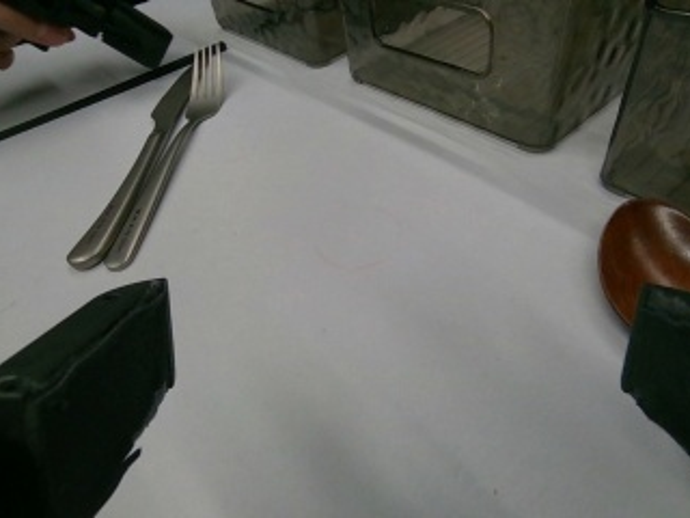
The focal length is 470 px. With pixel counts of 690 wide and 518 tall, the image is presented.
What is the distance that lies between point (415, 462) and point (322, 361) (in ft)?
0.158

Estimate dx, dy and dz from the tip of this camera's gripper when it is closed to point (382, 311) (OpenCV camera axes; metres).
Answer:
(0.005, 0.014, 0.069)

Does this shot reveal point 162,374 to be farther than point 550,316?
No

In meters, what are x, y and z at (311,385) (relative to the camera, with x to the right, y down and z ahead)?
(-0.012, 0.044, 0.165)

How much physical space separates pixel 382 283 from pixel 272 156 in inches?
4.63

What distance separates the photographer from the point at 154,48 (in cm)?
34.6

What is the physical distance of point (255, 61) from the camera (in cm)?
36.2

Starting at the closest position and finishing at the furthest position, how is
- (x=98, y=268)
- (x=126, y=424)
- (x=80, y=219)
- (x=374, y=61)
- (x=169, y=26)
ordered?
(x=126, y=424) → (x=98, y=268) → (x=80, y=219) → (x=374, y=61) → (x=169, y=26)

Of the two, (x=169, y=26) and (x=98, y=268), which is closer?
(x=98, y=268)

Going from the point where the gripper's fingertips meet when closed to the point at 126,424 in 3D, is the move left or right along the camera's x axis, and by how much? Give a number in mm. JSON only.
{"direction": "left", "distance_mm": 44}

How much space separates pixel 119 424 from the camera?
7.0cm

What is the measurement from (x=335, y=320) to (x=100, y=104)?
285 mm

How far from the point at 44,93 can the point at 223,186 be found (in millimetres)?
243

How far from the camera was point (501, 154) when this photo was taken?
0.236m

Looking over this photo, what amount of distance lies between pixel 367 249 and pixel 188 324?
81 millimetres

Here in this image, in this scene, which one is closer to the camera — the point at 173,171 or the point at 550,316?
the point at 550,316

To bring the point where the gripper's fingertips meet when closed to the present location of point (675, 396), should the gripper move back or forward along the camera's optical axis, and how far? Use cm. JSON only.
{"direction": "back", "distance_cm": 3.7}

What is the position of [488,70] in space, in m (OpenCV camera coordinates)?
(0.069, -0.091, 0.225)

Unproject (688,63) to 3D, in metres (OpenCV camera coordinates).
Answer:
(0.117, -0.066, 0.157)

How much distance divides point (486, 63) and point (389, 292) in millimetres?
126

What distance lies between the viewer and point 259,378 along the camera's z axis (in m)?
0.170

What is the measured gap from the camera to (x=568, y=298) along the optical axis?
172 millimetres

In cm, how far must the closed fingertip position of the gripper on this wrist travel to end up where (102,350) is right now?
6.4

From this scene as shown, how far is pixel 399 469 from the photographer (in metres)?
0.140

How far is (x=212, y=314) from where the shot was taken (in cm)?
19.4

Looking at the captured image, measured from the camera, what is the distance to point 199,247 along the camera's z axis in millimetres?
224

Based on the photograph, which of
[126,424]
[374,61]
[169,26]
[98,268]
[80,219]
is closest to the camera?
[126,424]
